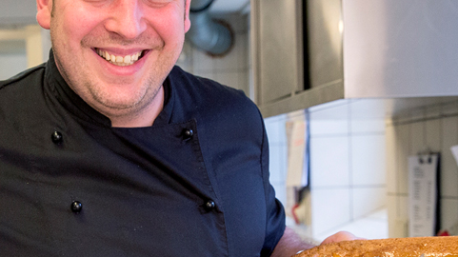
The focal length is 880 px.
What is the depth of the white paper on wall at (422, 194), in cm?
274.8
